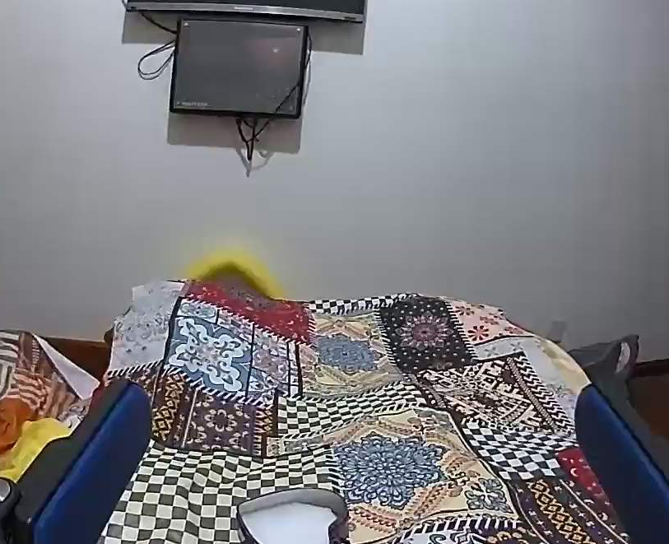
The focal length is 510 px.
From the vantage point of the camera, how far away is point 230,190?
1.539 metres

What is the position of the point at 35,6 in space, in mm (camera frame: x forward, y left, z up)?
(1271, 992, 841)

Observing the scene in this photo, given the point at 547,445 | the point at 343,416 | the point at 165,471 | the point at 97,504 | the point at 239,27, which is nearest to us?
the point at 97,504

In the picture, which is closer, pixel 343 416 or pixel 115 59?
pixel 343 416

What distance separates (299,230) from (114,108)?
0.712 metres

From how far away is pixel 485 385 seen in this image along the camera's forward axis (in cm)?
80.6

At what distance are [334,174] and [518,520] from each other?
1282 millimetres

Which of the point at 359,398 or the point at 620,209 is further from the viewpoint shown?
the point at 620,209

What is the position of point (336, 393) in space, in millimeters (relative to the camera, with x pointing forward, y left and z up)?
(769, -1, -188)

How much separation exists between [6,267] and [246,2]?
46.59 inches

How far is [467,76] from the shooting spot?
5.021 feet

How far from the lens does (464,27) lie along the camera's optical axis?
1.482 meters

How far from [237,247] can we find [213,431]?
40.50 inches

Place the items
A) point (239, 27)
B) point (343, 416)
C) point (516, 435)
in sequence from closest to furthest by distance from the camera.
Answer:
point (516, 435) → point (343, 416) → point (239, 27)

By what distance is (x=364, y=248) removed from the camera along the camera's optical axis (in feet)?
5.410

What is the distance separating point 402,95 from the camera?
152.4 centimetres

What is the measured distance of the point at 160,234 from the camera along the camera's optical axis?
60.81 inches

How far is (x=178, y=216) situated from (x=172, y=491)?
47.24 inches

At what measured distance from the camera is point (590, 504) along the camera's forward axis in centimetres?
43.6

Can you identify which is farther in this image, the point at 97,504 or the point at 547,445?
the point at 547,445

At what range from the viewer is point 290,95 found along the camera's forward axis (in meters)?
1.418

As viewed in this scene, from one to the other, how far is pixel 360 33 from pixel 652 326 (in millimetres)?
1746

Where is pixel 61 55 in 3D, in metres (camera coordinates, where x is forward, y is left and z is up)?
(1.336, 0.883, 0.670)
